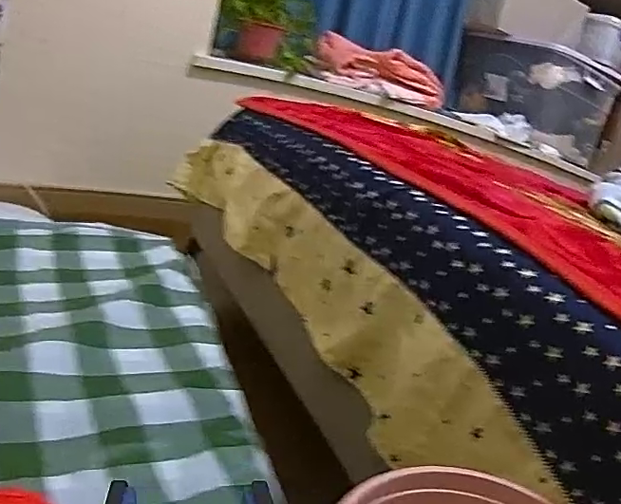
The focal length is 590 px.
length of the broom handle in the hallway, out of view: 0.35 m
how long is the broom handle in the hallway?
the broom handle in the hallway is 0.35 m long.
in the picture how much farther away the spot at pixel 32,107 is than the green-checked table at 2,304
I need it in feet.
3.2 feet more distance.
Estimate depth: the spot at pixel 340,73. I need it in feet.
Maybe 6.1 feet.
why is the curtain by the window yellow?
it's actually blue
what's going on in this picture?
it's a tilted view of a room with a green and white checked surface on the left, a bed-like piece covered in a red, navy and tan star-patterned cloth on the right, and a windowsill with a plant and other items behind.
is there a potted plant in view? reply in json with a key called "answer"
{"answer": "yes"}
